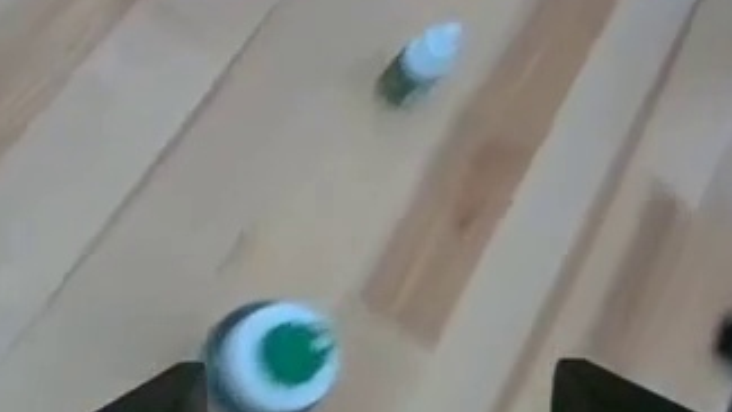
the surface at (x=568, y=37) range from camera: 37.1 cm
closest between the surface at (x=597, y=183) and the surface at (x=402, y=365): The surface at (x=402, y=365)
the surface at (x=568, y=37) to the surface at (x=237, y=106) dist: 17.3 cm
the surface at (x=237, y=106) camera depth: 29.8 cm
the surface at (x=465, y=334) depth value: 30.5 cm
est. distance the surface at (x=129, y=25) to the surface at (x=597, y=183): 22.0 cm
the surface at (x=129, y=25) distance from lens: 29.2 cm
